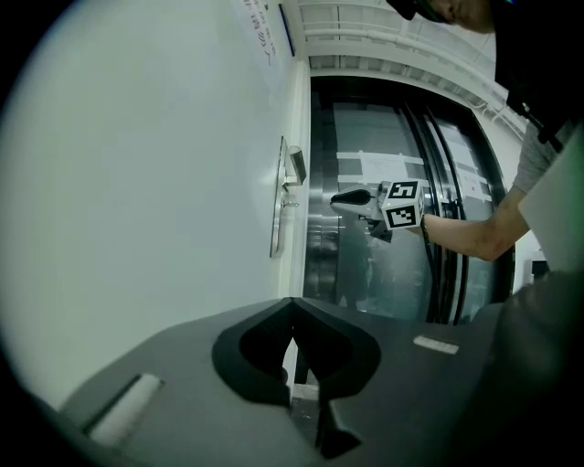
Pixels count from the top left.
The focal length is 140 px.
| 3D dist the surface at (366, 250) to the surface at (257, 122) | 77.5 cm. |
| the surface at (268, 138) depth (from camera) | 25.9 cm. |
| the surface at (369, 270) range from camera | 71.4 cm. |
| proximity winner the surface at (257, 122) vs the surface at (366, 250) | The surface at (257, 122). |
